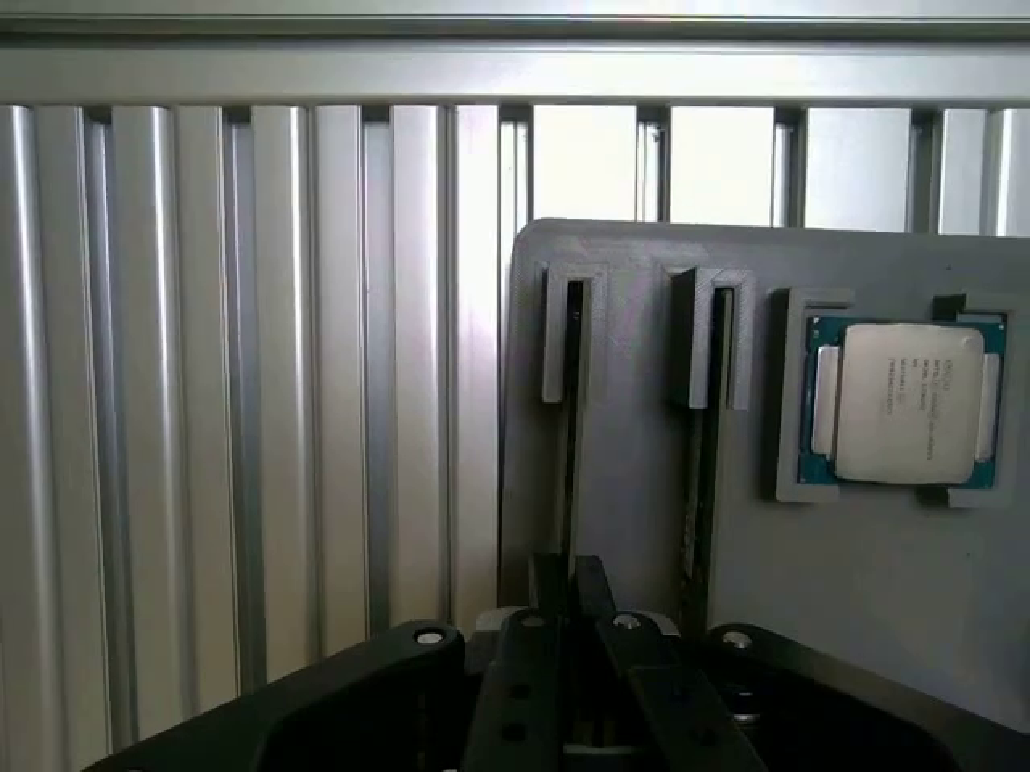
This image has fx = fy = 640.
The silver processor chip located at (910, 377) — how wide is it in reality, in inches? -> 1.5
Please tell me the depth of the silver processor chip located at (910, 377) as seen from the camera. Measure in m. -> 0.163
